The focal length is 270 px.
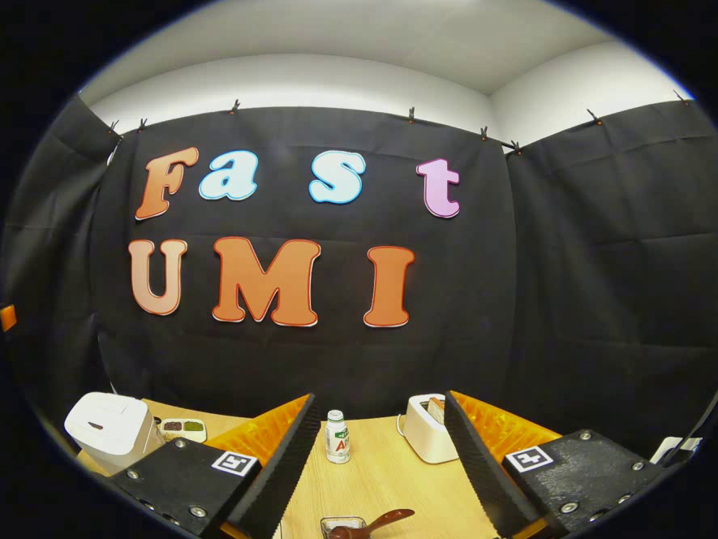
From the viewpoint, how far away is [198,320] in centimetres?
77.3

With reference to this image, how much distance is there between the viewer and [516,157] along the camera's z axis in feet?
3.257

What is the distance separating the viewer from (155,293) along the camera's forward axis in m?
0.744

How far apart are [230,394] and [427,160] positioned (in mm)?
1286

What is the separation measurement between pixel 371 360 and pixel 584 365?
790mm

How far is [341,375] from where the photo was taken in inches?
34.03

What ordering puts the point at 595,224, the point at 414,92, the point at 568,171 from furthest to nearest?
the point at 414,92 > the point at 568,171 > the point at 595,224

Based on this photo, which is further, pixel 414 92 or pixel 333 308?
pixel 414 92

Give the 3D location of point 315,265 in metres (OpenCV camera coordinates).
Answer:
(-0.146, -0.014, 0.858)

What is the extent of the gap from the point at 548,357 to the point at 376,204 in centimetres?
92.9

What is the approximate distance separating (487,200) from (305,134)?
2.676 feet

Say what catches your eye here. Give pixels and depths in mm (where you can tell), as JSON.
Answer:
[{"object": "cream holder", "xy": [428, 439], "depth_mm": 474}, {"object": "small glass dish", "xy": [343, 536]}, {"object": "small white bottle", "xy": [337, 437], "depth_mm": 475}, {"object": "cooker", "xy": [109, 429]}, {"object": "dark brown spoon", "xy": [376, 524]}]

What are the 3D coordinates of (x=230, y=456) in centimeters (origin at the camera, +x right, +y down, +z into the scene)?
(-5.1, 7.8, 6.4)

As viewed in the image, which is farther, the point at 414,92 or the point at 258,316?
the point at 414,92

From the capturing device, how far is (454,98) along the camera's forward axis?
4.059 feet

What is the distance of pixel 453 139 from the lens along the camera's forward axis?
3.236 feet

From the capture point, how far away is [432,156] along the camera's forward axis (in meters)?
0.957

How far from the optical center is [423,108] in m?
1.138
